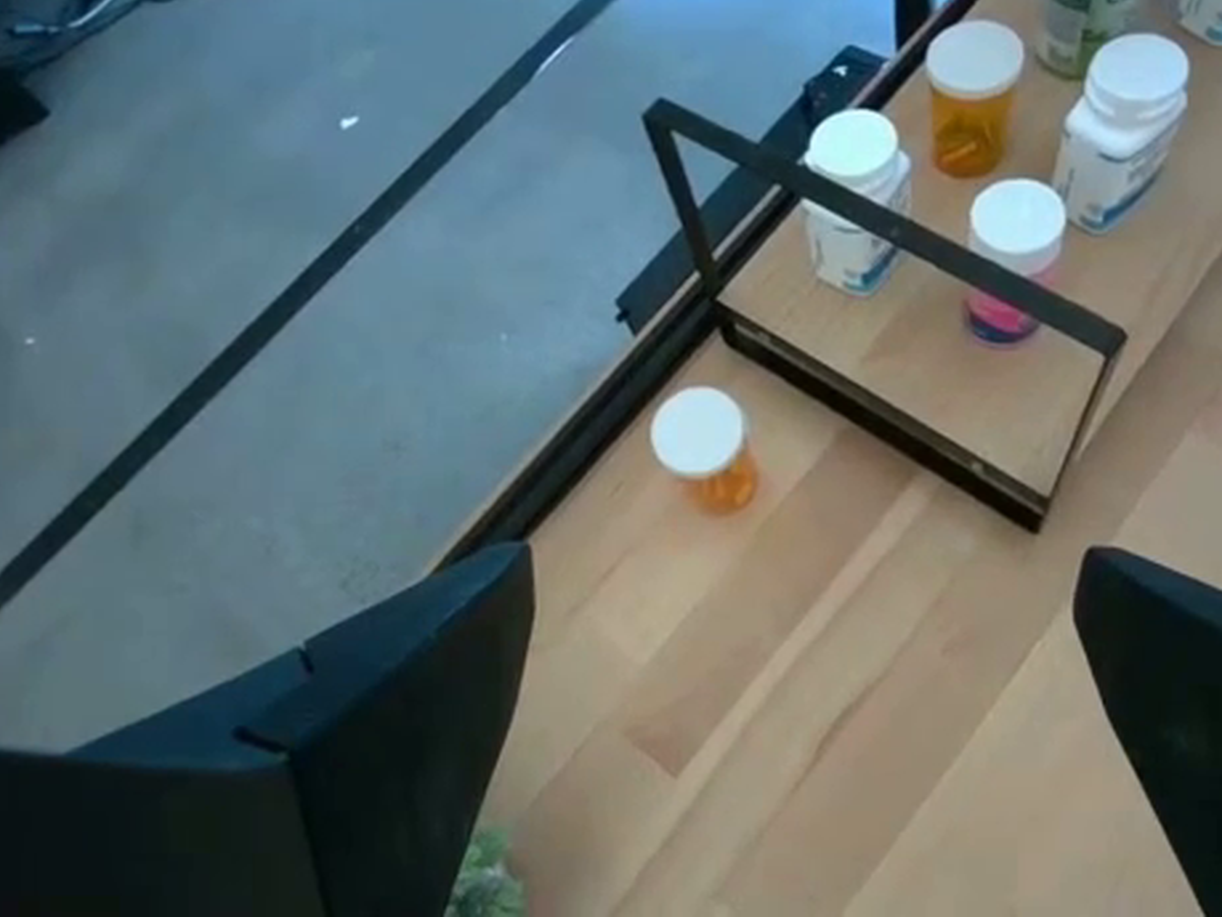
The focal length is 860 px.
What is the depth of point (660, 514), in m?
0.463
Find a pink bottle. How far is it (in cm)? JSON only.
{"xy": [1018, 216], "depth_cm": 35.3}
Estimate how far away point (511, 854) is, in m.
0.405
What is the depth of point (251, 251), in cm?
184.7
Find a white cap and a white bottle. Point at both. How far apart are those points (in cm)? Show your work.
White cap: pixel (699, 415), depth ≈ 40.9 cm
White bottle: pixel (1125, 118), depth ≈ 37.2 cm
Difference across the image ≈ 22.7 cm
Depth difference = 40.9 - 37.2 = 3.7 cm
Total distance = √(difference across the image² + depth difference²) = √(22.7² + 3.7²) = 23.0 cm
